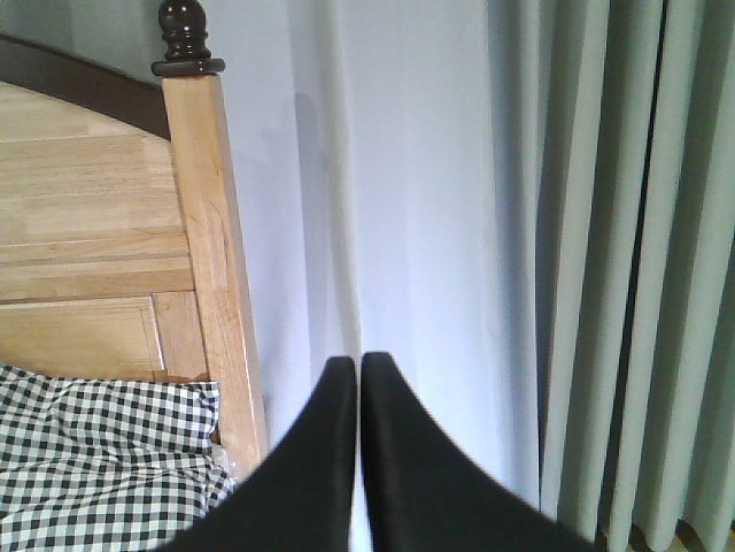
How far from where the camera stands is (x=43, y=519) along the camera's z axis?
0.659 metres

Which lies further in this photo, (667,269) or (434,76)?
(667,269)

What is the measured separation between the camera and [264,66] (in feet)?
2.851

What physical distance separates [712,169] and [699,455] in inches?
24.36

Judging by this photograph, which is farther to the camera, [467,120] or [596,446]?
[596,446]

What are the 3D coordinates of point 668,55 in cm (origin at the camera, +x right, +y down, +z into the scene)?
(47.3, -29.7, 87.3)

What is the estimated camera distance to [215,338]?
806mm

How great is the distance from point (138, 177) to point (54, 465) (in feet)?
1.266

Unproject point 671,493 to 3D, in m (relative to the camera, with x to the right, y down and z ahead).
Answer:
(0.638, 0.490, 1.170)

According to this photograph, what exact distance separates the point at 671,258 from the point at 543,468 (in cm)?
46.3

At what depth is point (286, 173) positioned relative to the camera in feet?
3.028

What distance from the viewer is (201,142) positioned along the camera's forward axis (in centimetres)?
72.1

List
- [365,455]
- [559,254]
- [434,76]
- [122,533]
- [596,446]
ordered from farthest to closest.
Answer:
[596,446] → [559,254] → [434,76] → [122,533] → [365,455]

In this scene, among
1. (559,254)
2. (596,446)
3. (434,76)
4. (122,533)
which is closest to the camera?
(122,533)

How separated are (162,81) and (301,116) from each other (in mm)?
251

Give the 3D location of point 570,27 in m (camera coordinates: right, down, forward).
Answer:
(0.328, -0.346, 0.885)

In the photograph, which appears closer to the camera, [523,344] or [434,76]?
[434,76]

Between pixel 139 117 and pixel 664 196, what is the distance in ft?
2.691

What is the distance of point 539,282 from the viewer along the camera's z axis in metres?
1.000

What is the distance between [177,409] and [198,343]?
108 mm

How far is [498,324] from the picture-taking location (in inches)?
39.96

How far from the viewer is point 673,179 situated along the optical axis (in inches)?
37.26

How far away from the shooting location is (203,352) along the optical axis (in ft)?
2.678
